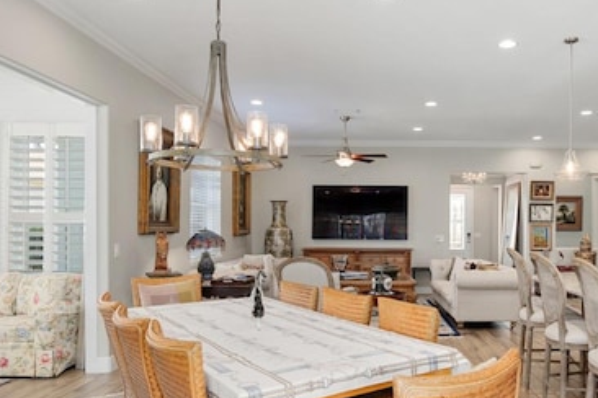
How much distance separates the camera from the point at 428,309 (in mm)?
2399

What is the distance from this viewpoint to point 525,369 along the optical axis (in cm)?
359

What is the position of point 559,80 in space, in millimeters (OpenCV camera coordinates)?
(2642, -1203, 4779)

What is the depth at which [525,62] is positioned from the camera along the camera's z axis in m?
4.36

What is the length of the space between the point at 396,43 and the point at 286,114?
117 inches

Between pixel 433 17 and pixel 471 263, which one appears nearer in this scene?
pixel 433 17

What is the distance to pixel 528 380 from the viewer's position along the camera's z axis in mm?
3577

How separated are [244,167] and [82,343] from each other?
8.81ft

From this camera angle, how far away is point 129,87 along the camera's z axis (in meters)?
4.85

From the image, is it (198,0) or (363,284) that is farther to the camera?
(363,284)

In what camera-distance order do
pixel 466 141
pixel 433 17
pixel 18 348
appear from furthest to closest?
pixel 466 141 > pixel 18 348 > pixel 433 17

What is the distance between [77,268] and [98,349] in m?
1.27

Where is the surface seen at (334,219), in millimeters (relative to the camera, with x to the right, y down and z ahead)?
(654, 370, 8702)

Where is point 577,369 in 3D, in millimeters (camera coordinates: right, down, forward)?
(2407, 1475, 3893)

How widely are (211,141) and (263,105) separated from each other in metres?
1.12

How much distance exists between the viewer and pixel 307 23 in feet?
12.4

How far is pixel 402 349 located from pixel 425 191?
6.80 meters

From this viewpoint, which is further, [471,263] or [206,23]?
[471,263]

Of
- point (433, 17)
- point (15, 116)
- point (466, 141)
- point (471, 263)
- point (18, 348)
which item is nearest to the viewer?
point (433, 17)

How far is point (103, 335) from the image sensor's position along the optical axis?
448 cm

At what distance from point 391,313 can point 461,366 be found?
0.65 m

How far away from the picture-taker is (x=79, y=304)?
4691mm

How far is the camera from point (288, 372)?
5.87 ft
